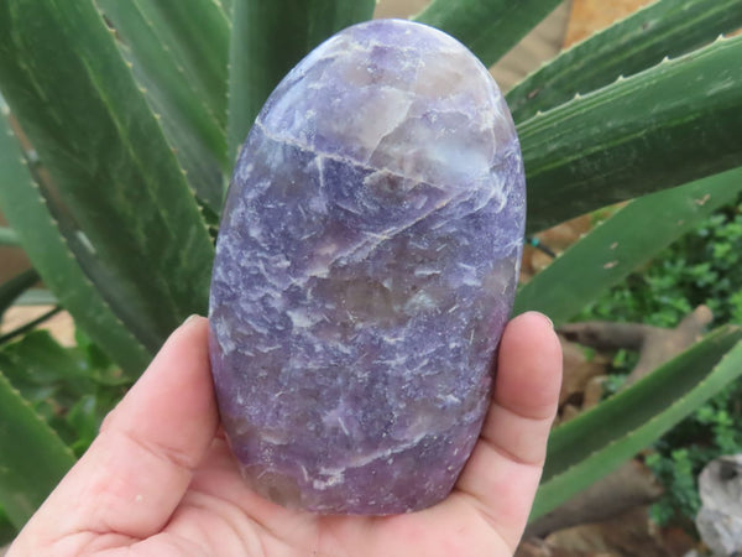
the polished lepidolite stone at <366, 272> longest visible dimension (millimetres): 123
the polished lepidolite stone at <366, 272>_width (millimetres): 74
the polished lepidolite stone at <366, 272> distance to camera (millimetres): 268
